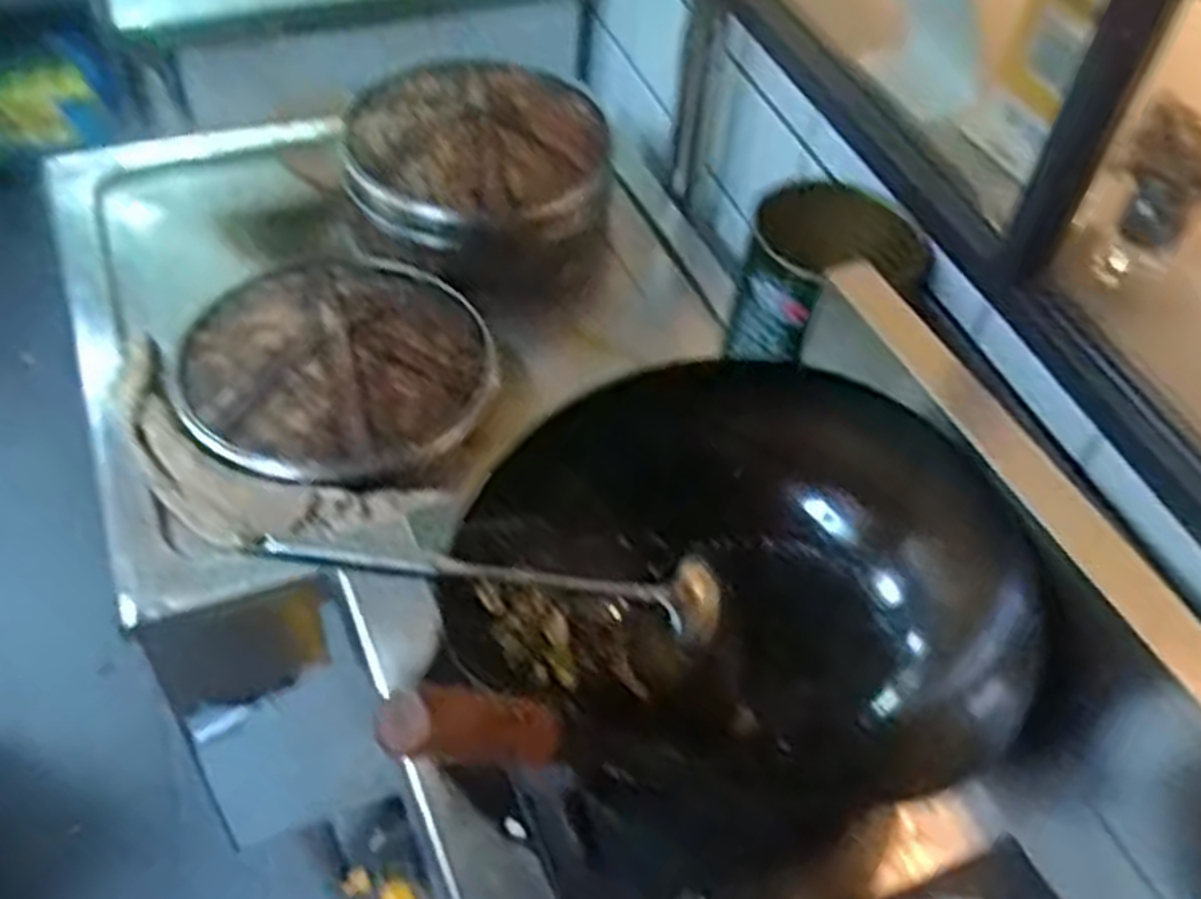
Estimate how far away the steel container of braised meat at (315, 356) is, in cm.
98.5
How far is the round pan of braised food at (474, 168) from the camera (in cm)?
112.1
